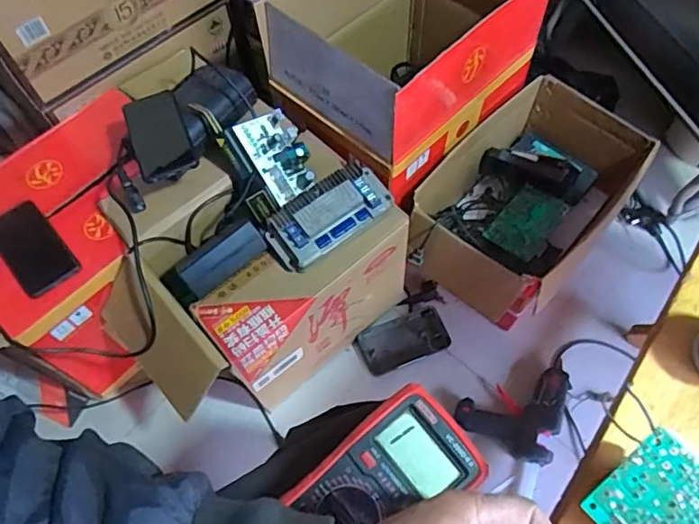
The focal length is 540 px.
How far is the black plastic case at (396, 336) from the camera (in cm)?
97.5
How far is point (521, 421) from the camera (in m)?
0.884
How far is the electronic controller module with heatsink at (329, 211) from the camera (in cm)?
75.8
